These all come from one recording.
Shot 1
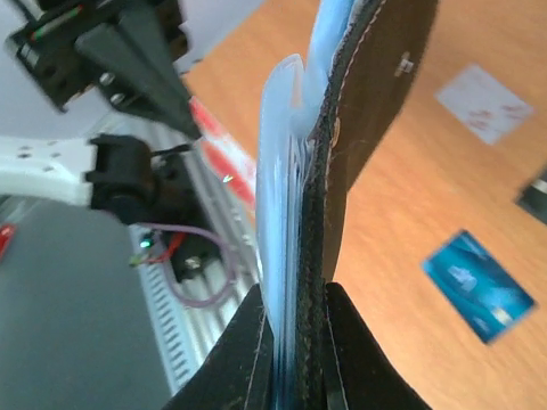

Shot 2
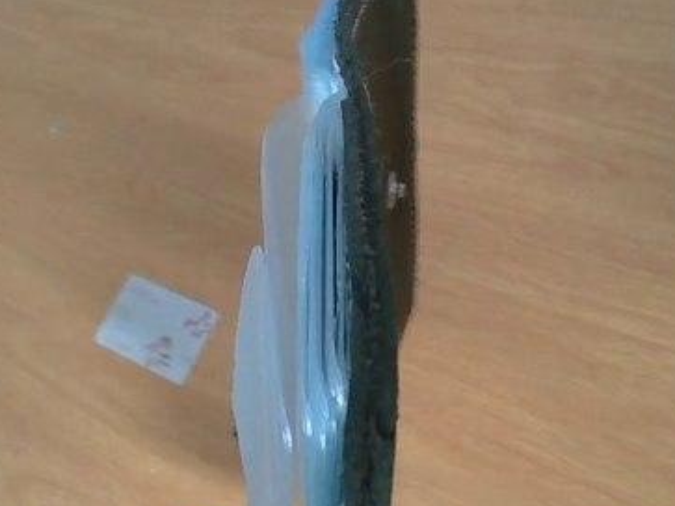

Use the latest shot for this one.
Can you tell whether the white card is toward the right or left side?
Left.
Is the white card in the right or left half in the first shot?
Right.
